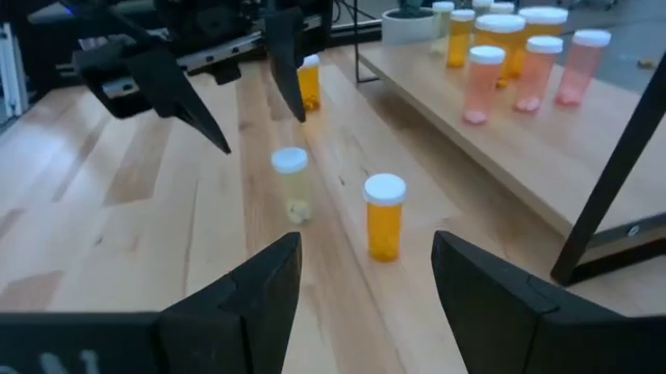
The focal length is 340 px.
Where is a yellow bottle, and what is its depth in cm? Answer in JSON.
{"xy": [461, 15], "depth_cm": 38.5}
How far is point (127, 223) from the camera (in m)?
0.300
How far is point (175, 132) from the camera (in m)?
0.436
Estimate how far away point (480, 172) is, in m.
0.323
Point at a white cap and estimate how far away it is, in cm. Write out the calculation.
Location: (385, 188)
Edge pixels: (364, 190), (406, 190)
Apparent span = 406 - 364 = 42 px
Physical span: about 2.6 cm
Distance from the camera = focal length * physical span / apparent span = 340 * 2.6 / 42 = 21.0 cm
